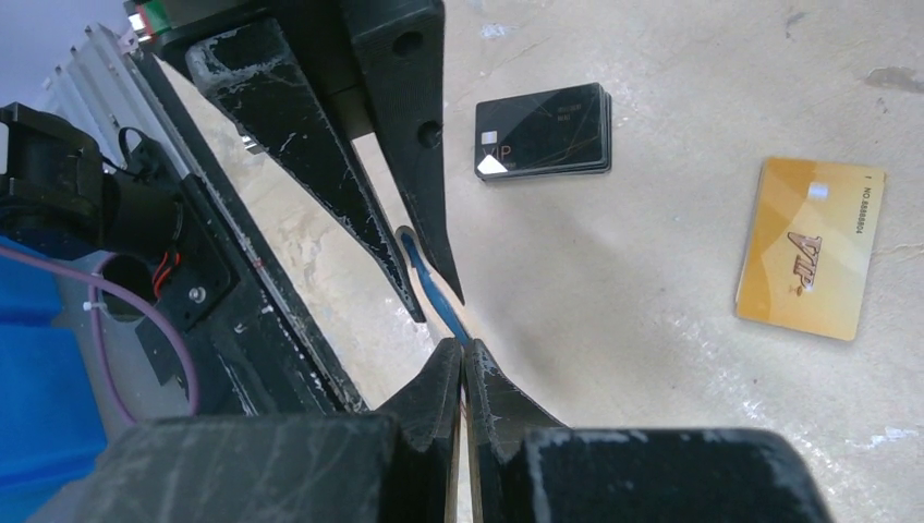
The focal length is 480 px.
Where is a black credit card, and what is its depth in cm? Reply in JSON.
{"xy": [544, 131], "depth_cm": 31.2}
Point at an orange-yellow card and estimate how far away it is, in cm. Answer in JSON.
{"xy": [819, 198], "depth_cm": 25.0}
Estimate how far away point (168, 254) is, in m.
0.415
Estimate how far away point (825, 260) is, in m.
0.244
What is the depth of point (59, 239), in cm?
32.5
